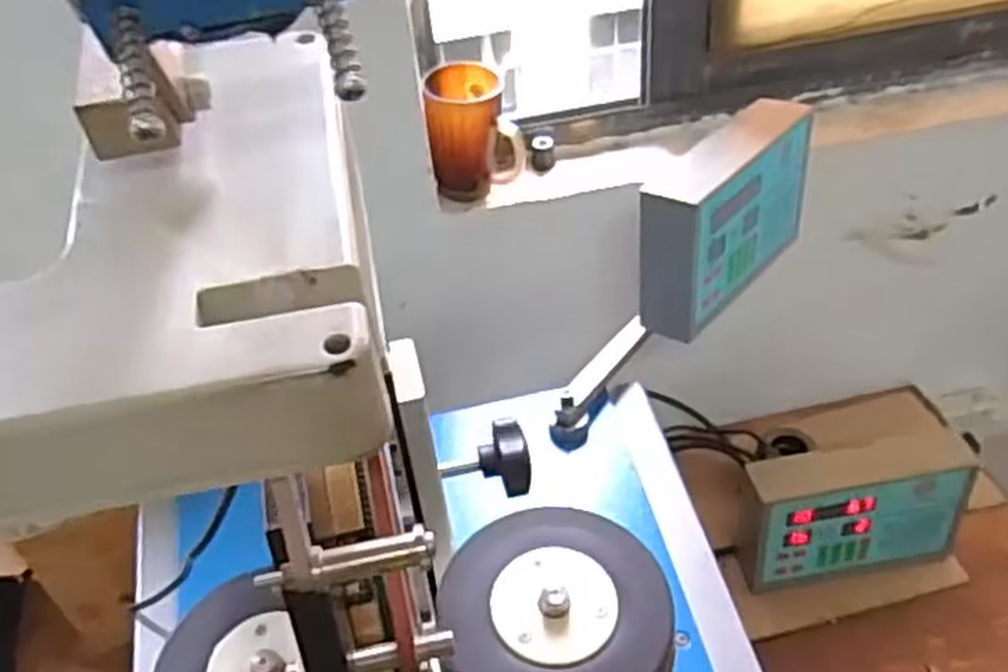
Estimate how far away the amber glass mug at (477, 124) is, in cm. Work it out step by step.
Opposite edges: (461, 60), (484, 202)
Physical span ≈ 14.7 cm
Span in the image = √((484 − 461)² + (202 − 60)²) = 144 px
Focal length ≈ 920 px
Depth = focal length × physical span / span in the image = 920 × 14.7 / 144 = 93.9 cm
